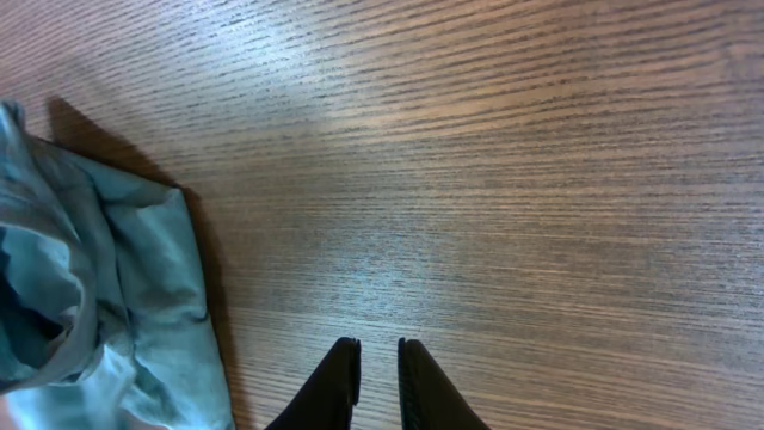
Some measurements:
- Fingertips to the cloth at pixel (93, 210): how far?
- about 0.180m
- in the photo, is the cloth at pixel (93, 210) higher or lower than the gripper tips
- higher
